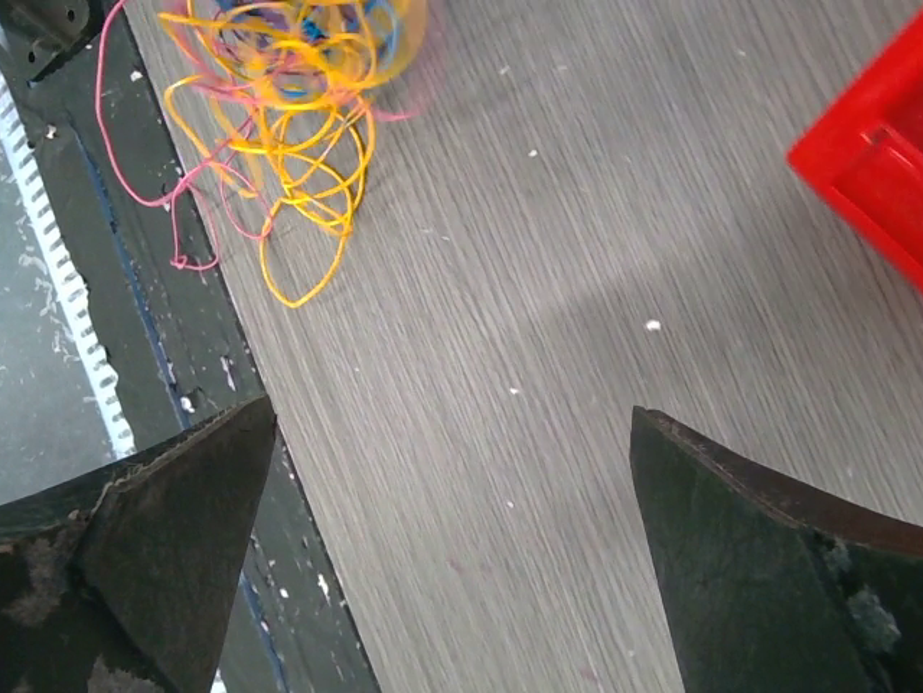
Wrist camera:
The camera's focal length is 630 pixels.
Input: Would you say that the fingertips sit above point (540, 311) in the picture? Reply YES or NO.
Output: NO.
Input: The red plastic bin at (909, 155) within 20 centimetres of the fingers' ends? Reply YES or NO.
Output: YES.
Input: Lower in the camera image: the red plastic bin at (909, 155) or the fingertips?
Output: The fingertips.
